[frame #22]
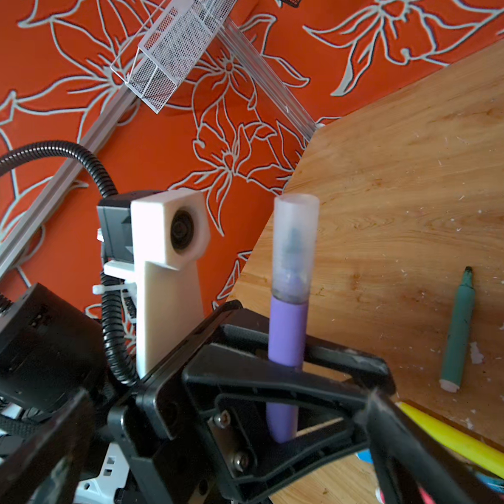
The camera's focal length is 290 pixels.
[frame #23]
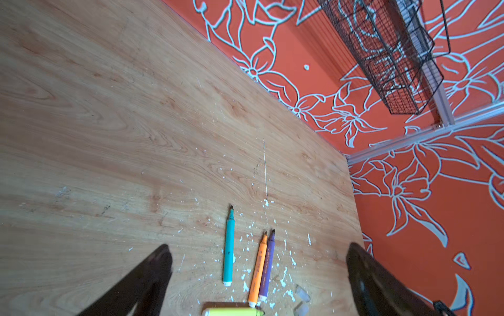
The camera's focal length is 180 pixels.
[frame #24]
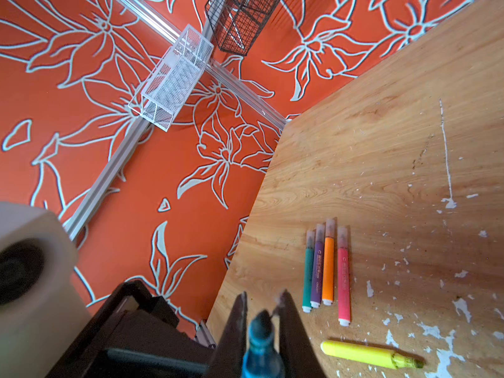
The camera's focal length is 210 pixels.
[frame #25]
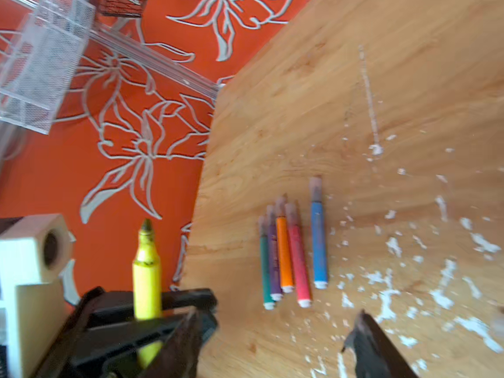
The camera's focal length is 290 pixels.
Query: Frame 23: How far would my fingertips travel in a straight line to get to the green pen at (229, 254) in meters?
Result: 0.25 m.
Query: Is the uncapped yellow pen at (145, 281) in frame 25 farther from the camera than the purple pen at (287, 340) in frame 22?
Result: Yes.
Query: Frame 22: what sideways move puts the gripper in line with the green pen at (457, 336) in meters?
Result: 0.22 m to the right.
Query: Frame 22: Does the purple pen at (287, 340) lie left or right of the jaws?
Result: Right.
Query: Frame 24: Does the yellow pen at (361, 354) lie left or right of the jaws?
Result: Right.
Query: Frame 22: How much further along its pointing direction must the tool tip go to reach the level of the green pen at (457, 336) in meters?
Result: 0.14 m.
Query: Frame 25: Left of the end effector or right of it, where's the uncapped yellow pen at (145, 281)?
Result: Left.
